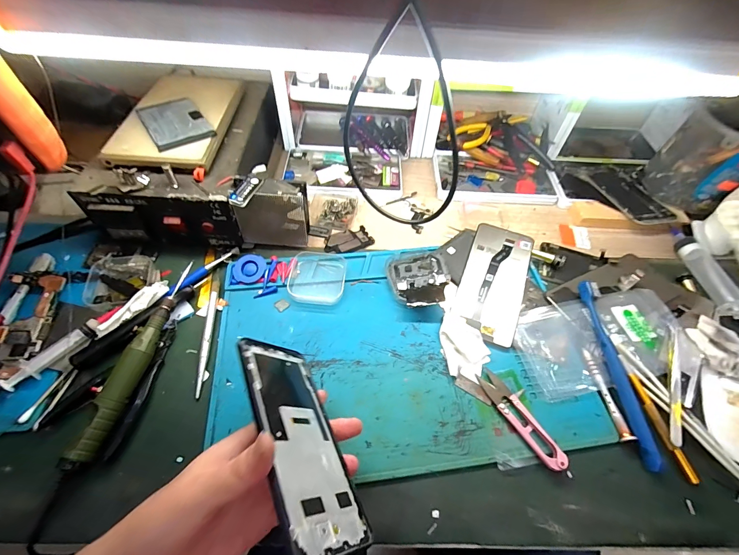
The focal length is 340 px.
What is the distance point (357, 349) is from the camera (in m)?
0.361

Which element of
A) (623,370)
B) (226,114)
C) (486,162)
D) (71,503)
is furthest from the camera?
(486,162)

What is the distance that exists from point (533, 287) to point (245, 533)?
1.206 feet

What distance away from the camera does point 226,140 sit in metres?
0.418

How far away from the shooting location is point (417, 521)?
0.909 feet

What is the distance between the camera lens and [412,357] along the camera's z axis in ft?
1.181

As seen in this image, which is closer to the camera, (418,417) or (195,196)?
(418,417)

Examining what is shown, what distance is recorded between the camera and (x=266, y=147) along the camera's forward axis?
1.693 feet

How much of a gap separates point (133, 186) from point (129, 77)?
274 millimetres

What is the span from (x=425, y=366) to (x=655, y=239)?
0.389 meters

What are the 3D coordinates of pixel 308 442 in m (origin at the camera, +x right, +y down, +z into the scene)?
(-0.046, 0.122, 0.254)

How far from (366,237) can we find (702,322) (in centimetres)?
39.8

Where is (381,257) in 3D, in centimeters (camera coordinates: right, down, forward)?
(1.5, -2.5, 42.8)

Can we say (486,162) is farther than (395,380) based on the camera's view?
Yes

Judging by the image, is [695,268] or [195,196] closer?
[195,196]

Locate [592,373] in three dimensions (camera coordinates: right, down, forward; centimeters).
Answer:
(23.1, 9.9, 35.4)

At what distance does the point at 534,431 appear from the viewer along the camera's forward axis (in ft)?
1.046

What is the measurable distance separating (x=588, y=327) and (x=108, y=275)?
54.6 centimetres

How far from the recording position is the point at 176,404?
12.71 inches

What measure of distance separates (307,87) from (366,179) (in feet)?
0.490

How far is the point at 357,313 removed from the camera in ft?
1.269

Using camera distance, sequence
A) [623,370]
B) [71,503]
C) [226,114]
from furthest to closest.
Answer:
[226,114] → [623,370] → [71,503]

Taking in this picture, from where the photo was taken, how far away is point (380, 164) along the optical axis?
550 millimetres
